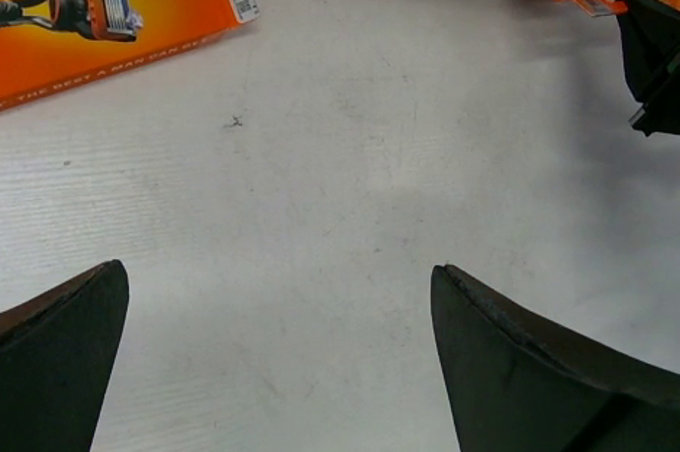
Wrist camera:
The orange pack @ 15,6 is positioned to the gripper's left.
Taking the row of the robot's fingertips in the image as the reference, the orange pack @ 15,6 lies above it.
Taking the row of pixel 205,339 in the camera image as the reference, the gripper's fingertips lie above it.
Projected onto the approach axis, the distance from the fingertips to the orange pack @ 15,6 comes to 0.200 m.
